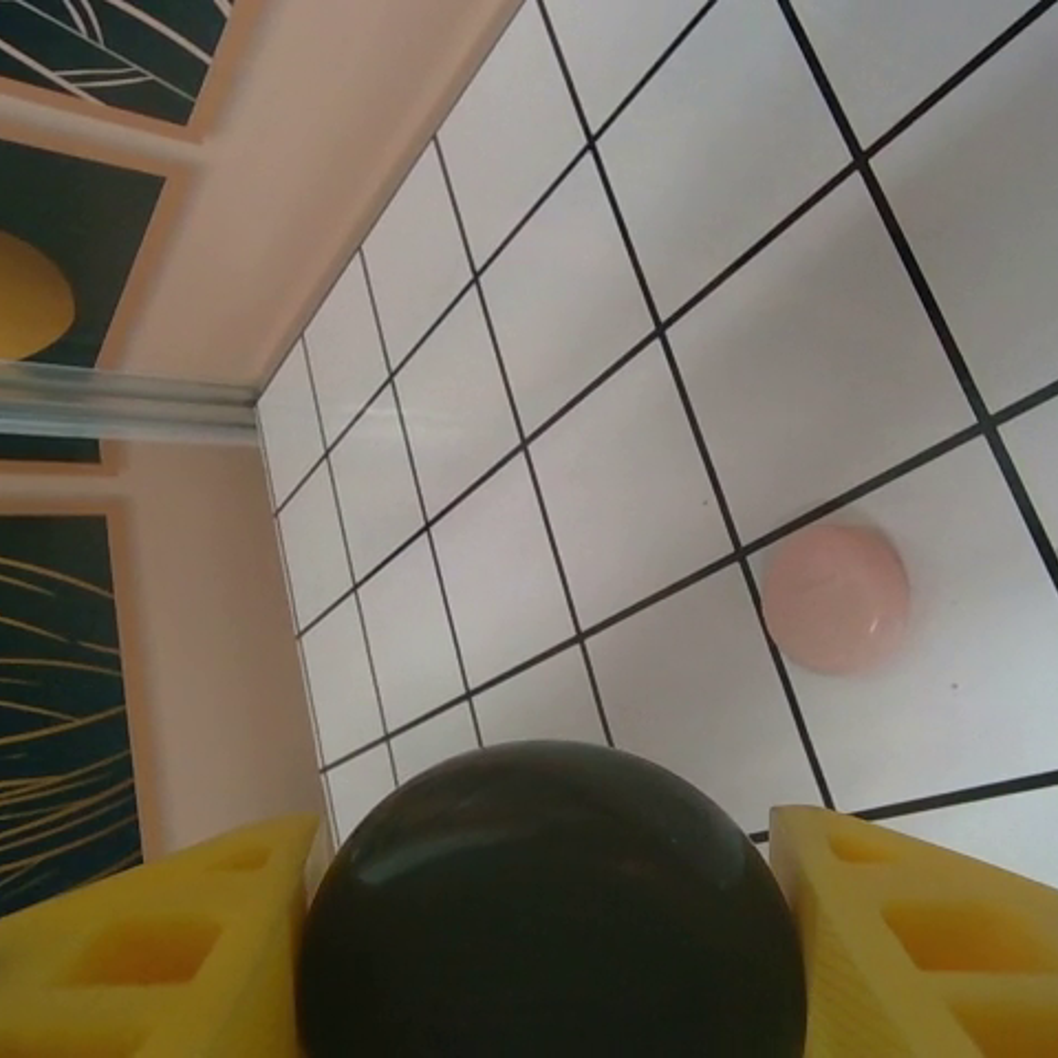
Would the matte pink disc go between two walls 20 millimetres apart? no
